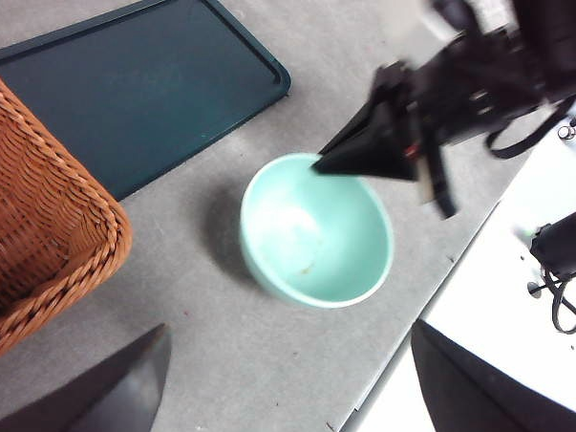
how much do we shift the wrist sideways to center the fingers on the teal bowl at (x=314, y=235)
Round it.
right: 0.02 m
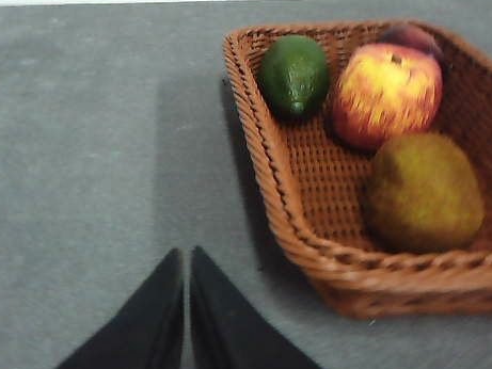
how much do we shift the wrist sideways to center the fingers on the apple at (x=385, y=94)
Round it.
right: 0.13 m
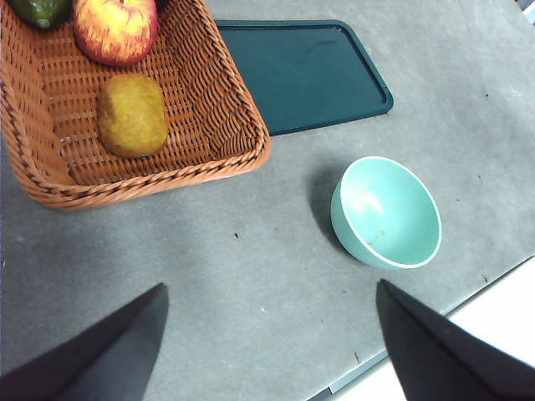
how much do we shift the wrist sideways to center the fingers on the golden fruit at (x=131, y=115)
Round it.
left: 0.11 m
